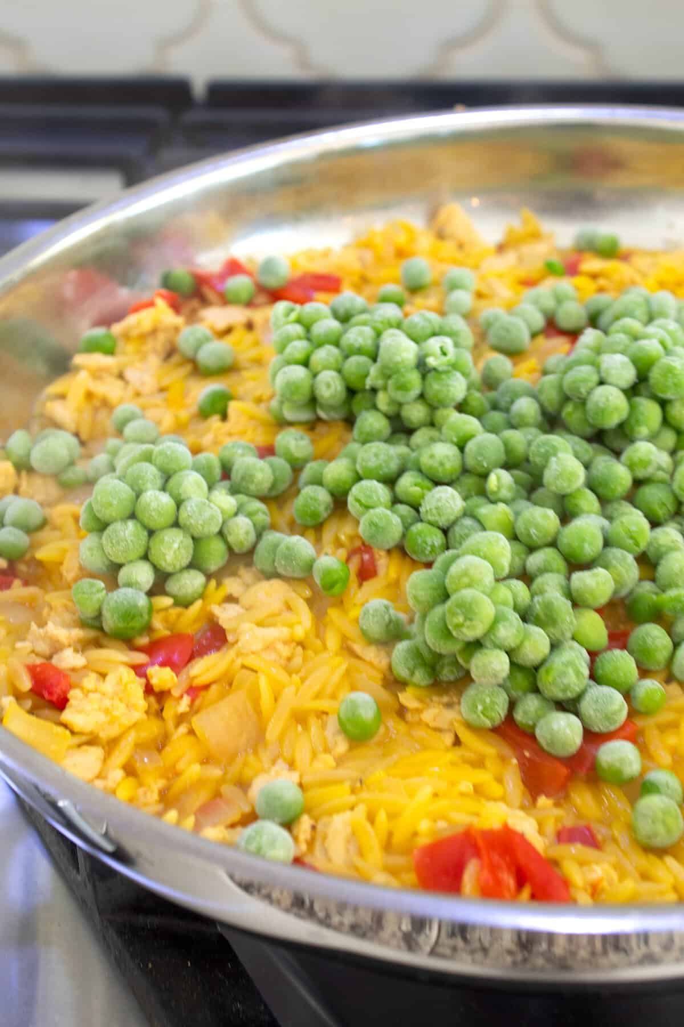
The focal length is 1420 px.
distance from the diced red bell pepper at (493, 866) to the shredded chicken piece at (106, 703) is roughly 7.3 centimeters
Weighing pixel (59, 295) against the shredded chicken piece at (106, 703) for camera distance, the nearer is the shredded chicken piece at (106, 703).
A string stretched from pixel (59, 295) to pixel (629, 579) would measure 14.7 centimeters.
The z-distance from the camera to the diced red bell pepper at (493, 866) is 22.1 centimeters.
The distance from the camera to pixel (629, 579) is 25.2 centimeters.
